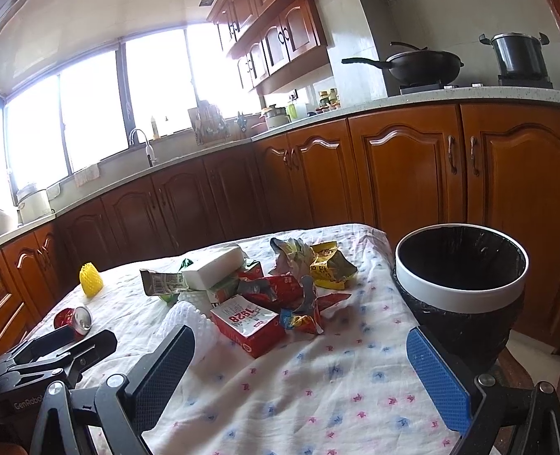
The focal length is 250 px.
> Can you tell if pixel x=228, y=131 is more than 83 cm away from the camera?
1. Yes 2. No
1. Yes
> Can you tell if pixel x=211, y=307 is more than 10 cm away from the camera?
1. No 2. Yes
2. Yes
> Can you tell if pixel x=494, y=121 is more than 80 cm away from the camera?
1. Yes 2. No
2. No
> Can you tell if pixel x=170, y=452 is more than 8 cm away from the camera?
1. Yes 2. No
1. Yes
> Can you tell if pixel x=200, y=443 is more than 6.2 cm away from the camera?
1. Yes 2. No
1. Yes
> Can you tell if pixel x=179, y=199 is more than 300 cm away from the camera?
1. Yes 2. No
2. No
